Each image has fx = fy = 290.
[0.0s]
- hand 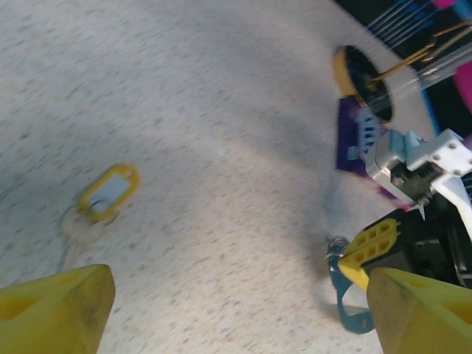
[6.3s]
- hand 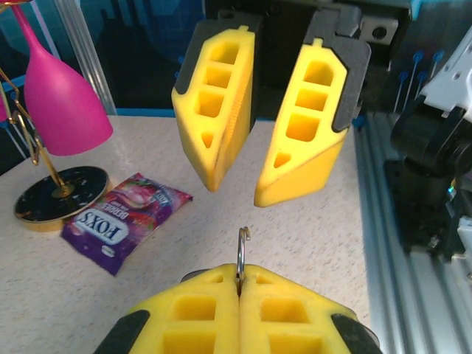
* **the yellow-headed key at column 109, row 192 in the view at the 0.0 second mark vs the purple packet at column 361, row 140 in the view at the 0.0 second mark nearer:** the yellow-headed key
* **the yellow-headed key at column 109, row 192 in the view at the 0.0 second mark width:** 23 mm
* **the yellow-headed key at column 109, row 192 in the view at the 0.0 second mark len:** 48 mm
